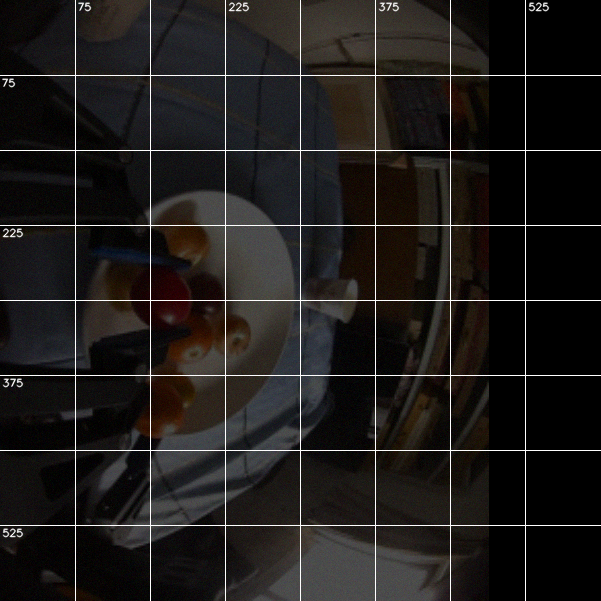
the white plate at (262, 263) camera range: 27.6 cm
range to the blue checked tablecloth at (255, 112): 24.0 cm
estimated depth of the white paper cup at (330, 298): 34.4 cm
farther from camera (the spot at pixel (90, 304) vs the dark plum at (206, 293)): The dark plum at (206, 293)
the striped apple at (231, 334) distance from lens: 23.4 cm
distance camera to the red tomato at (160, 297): 9.8 cm
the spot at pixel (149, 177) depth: 17.5 cm
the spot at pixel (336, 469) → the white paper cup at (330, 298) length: 151.8 cm
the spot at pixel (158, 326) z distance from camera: 10.2 cm
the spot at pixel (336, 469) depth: 115.7 cm
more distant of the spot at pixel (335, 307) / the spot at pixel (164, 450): The spot at pixel (335, 307)
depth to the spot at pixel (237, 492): 34.5 cm
